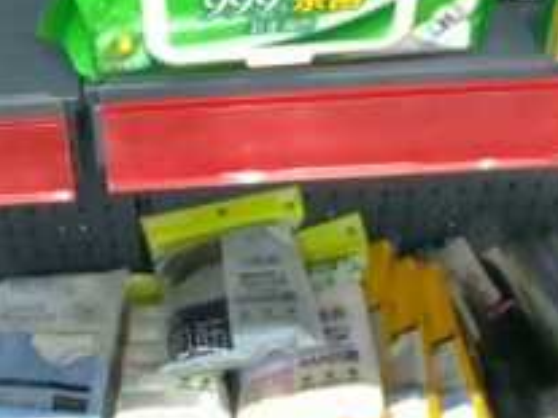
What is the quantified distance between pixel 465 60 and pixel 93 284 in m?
0.49

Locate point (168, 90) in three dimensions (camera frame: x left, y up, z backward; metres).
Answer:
(0.050, 0.054, -0.398)

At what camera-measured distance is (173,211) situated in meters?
0.83

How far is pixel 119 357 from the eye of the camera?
2.566ft

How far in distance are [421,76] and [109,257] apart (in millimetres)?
506

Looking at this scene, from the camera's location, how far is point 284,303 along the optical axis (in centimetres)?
75.8

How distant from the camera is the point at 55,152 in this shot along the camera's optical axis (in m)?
0.40

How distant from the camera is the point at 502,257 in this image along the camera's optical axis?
2.965ft

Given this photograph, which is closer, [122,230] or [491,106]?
[491,106]

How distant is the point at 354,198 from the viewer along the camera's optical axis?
0.86 metres

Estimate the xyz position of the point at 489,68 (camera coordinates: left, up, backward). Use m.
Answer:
(-0.098, 0.066, -0.426)

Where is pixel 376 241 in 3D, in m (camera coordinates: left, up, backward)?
(-0.094, -0.032, -0.877)

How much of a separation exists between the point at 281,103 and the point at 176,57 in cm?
5.3

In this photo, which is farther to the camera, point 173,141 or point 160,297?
point 160,297

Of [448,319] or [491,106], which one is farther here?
[448,319]

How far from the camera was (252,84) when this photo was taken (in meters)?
0.40

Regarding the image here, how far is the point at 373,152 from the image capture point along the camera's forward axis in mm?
422

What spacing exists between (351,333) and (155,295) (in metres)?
0.19

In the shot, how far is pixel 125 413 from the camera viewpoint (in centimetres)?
73.2

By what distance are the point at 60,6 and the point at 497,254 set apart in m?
0.61

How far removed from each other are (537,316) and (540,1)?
467 millimetres
